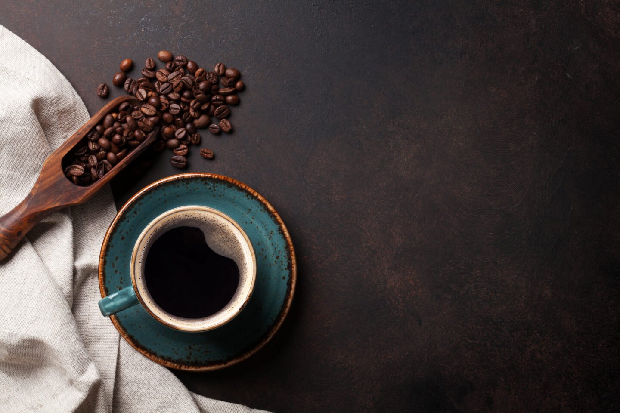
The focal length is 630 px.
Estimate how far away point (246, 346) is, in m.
0.486
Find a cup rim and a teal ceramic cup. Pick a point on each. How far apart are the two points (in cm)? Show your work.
Cup rim: pixel (193, 328), depth ≈ 43.3 cm
Teal ceramic cup: pixel (215, 239), depth ≈ 44.9 cm
Difference across the image ≈ 6.1 cm
Depth difference = 44.9 - 43.3 = 1.6 cm
Distance = √(difference across the image² + depth difference²) = √(6.1² + 1.6²) = 6.3 cm
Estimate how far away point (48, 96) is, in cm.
50.2
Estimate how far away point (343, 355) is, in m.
0.531
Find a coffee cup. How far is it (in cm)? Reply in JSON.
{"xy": [189, 270], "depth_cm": 44.8}
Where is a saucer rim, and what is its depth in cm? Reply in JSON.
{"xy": [282, 311], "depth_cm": 48.6}
